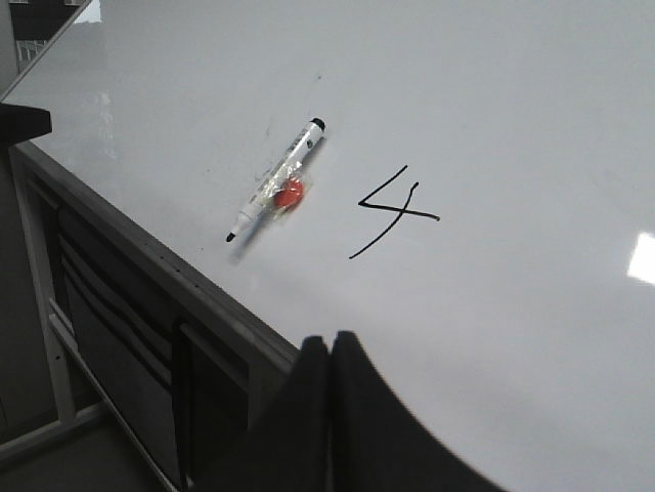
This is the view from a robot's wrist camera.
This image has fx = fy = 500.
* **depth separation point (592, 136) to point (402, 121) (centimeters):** 8
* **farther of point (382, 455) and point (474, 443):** point (474, 443)
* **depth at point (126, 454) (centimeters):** 119
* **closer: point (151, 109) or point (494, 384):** point (494, 384)
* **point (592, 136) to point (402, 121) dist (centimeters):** 14
